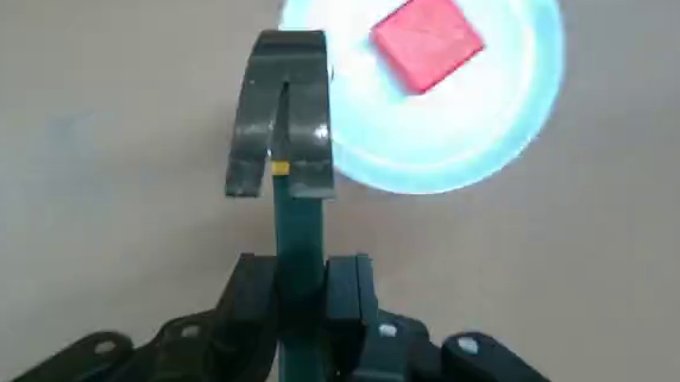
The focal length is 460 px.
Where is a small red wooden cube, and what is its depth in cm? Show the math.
Pixel: (428, 38)
Edges: (390, 66), (461, 13)
Size in the image = sqrt((461 - 390)^2 + (66 - 13)^2) = 89 px
True size: about 5.1 cm
Distance = focal length * true size / size in the image = 460 * 5.1 / 89 = 26.4 cm
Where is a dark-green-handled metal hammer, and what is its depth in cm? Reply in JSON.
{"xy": [301, 240], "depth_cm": 12.0}
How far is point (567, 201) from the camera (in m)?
0.324
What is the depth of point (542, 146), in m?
0.322
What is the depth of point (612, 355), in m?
0.331
